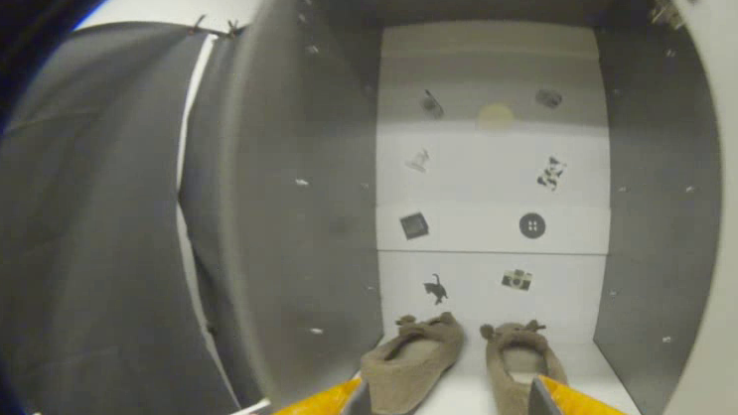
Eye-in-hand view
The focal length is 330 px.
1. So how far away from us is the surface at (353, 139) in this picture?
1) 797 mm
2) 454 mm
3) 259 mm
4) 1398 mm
2)
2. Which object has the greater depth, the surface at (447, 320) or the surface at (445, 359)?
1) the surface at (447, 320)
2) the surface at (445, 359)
1)
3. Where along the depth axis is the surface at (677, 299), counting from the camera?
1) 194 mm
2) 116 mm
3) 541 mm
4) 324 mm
1)
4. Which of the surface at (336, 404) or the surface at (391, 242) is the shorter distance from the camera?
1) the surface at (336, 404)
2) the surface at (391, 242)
1)
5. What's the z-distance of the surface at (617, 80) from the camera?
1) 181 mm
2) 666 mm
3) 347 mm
3)
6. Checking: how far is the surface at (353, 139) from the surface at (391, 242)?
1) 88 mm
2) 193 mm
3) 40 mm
2)
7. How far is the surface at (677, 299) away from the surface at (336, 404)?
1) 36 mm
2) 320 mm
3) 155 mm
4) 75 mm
2)
